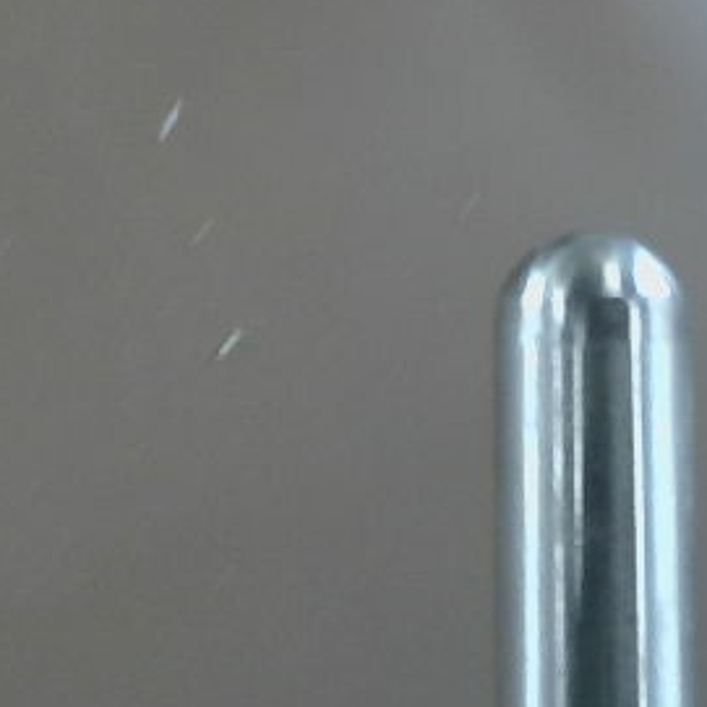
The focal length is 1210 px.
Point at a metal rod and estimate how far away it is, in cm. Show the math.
Position in the image: (596, 400)
Edges: (499, 516), (687, 516)
Apparent span = 687 - 499 = 188 px
Actual span ≈ 2.0 cm
Distance from the camera = focal length × actual span / apparent span = 1210 × 2.0 / 188 = 12.9 cm
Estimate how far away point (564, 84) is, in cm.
36.0
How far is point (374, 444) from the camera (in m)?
0.321
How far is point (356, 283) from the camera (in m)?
0.335
